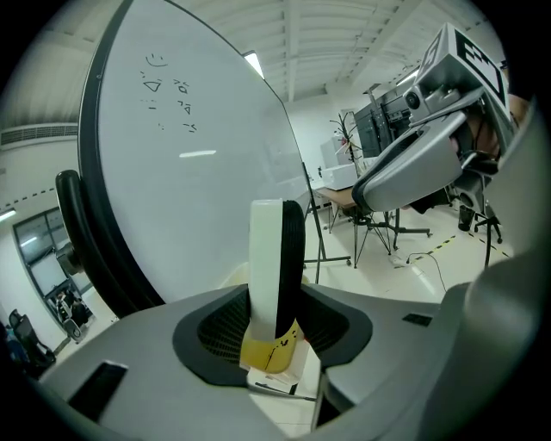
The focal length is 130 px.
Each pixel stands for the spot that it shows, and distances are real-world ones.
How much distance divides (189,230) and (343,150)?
2.350 metres

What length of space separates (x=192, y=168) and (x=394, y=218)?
229.9 centimetres

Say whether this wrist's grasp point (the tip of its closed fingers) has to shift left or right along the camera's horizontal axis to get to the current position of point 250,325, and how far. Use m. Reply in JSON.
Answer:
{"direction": "left", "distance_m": 0.028}

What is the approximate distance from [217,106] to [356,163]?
84.62 inches

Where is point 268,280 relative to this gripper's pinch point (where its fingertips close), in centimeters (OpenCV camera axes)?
(-1.2, -0.6, -1.8)

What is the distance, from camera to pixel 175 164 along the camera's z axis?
0.401 ft

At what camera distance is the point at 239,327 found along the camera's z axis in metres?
0.082

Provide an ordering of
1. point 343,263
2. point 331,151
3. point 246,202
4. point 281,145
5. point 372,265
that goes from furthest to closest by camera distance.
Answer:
point 331,151, point 343,263, point 372,265, point 281,145, point 246,202

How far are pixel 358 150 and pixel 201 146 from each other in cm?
233.1

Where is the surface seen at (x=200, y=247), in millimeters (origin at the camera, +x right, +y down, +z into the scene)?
(-85, 35, 138)

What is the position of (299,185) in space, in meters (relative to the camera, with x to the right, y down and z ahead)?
(0.148, -0.185, 0.730)

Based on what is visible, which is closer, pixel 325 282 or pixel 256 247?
pixel 256 247

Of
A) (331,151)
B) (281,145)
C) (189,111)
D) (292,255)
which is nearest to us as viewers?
(292,255)

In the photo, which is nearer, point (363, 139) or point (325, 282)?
point (325, 282)

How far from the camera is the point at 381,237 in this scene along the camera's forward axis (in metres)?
1.414

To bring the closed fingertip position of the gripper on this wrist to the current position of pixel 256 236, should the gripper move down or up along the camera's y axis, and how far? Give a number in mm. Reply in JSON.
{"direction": "up", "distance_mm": 40}

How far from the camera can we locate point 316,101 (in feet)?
7.879

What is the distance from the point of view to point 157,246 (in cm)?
9.5

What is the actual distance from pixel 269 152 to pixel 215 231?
334mm

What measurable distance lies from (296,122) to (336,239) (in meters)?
2.701

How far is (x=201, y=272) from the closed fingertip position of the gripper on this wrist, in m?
0.094

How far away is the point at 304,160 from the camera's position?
2.844m

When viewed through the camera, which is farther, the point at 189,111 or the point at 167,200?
the point at 189,111

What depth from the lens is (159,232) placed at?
9.9 centimetres

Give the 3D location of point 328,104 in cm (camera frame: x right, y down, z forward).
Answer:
(131.0, -269.4, 237.5)

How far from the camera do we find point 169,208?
0.112 metres

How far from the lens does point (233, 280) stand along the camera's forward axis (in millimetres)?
161
